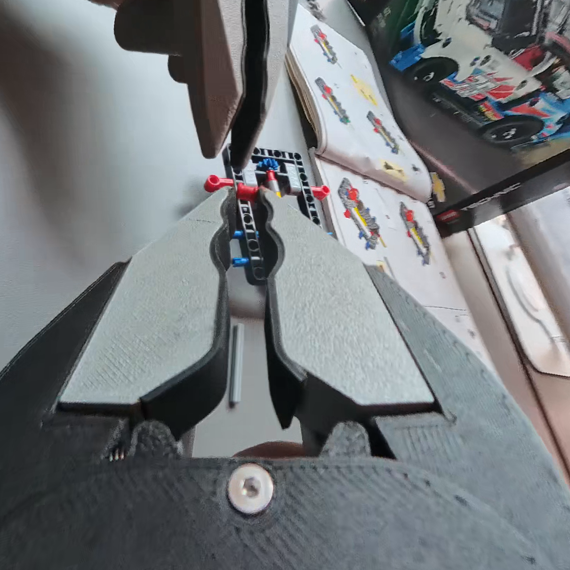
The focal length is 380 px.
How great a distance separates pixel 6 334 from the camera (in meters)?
0.13

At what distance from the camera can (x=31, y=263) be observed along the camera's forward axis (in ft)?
0.47

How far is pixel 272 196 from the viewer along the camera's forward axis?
0.403ft

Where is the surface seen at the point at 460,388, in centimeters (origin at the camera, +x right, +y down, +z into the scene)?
(3.0, 1.7, 7.4)

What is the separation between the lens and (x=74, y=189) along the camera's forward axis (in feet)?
0.55

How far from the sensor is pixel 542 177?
0.39m

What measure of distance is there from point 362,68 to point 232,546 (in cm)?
57.3

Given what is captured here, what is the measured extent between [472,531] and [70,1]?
0.962 feet

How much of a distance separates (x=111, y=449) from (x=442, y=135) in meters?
0.49

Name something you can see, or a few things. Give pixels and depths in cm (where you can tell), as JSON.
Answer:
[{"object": "small red plastic bush", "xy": [245, 192]}, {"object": "black lego set box", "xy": [529, 11], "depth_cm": 40.2}]

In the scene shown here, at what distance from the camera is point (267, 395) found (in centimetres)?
20.9

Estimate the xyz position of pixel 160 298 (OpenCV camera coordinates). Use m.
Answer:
(-0.029, 0.002, 0.084)

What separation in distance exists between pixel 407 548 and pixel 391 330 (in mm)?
39

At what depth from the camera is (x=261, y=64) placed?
14.4 cm

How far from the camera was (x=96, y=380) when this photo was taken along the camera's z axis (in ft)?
0.22
